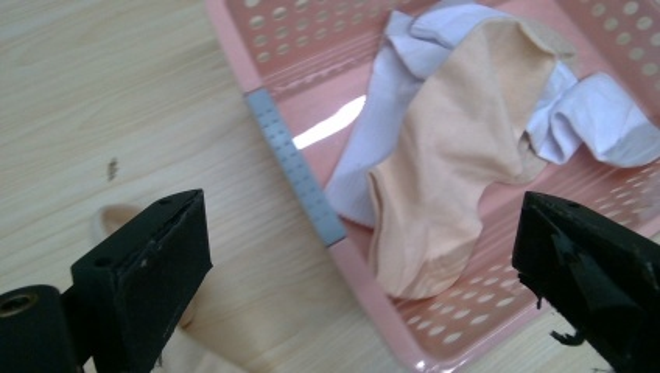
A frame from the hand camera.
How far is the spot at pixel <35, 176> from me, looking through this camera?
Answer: roughly 22.1 cm
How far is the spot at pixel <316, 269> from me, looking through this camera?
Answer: roughly 21.9 cm
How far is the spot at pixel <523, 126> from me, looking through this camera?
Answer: roughly 21.9 cm
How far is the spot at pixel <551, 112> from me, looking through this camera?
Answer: roughly 23.1 cm
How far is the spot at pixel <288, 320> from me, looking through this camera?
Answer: roughly 21.0 cm
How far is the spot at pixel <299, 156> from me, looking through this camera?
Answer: roughly 14.9 cm
